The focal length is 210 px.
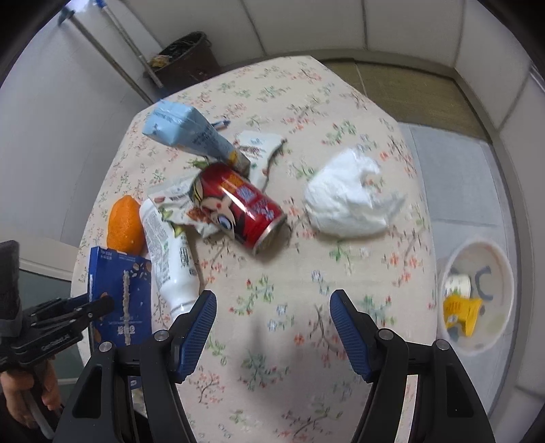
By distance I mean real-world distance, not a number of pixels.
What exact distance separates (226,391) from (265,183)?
0.780 feet

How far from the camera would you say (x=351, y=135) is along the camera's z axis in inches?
8.59

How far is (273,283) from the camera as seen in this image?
200 millimetres

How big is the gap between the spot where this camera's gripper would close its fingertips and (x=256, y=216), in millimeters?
69

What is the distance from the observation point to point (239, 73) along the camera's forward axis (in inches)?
12.55

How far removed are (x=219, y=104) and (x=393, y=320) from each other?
0.394 m

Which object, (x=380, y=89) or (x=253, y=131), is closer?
(x=253, y=131)

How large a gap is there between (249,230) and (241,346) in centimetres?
11.8

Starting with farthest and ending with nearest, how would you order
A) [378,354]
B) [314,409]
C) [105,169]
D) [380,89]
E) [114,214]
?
[380,89] > [105,169] > [114,214] > [314,409] > [378,354]

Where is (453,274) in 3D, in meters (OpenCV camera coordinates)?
(0.374, 0.073, 0.315)

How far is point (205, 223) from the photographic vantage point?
0.694 feet

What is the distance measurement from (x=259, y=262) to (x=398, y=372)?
169 mm

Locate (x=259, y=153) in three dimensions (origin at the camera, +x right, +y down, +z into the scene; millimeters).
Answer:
(-17, -99, 226)

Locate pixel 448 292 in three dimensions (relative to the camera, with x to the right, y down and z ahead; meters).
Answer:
(0.343, 0.105, 0.298)

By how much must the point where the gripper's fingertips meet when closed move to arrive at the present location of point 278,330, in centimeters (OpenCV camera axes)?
(0.3, 5.0, 5.8)

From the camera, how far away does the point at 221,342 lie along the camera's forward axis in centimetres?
19.8

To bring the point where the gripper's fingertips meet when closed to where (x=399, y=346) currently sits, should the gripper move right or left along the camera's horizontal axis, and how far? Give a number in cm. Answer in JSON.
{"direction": "right", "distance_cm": 4.8}

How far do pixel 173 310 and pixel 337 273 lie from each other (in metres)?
0.162

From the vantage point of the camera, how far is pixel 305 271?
0.195 m

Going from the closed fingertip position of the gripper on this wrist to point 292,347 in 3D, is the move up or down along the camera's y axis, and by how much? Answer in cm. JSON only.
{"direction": "down", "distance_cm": 6.5}

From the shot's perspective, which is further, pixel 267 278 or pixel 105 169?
pixel 105 169

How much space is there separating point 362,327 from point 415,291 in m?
0.123

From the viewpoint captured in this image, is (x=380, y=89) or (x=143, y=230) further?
(x=380, y=89)

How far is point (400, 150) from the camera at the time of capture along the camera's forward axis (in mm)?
198

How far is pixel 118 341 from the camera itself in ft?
0.566

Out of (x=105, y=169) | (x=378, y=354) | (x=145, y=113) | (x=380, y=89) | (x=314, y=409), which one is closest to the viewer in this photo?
(x=378, y=354)

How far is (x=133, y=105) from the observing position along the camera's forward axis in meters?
0.493
